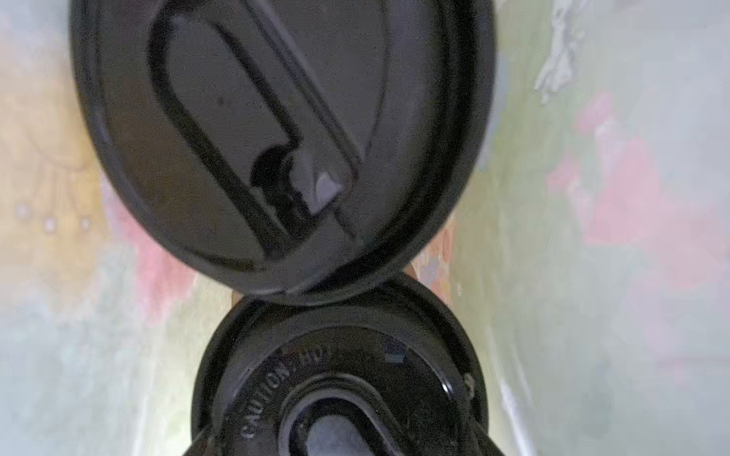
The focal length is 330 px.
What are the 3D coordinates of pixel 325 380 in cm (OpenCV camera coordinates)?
(-1.0, 3.7, 8.5)

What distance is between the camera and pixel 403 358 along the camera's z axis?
0.09 metres

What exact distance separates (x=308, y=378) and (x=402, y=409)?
2.6cm

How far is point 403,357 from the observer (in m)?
0.09

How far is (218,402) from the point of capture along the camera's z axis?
0.08 metres

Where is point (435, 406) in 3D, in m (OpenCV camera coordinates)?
(0.018, 0.044, 0.087)

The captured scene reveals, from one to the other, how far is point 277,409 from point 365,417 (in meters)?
0.02

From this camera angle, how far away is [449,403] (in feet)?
0.28

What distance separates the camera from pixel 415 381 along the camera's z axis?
0.09m

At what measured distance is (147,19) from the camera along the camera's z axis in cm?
6.8

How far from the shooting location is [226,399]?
0.08m

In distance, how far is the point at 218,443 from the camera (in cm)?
7.6

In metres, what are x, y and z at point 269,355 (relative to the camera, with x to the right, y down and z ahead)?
(-0.026, 0.032, 0.085)

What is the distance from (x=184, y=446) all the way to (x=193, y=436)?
17.9 cm

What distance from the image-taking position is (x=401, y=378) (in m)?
0.09
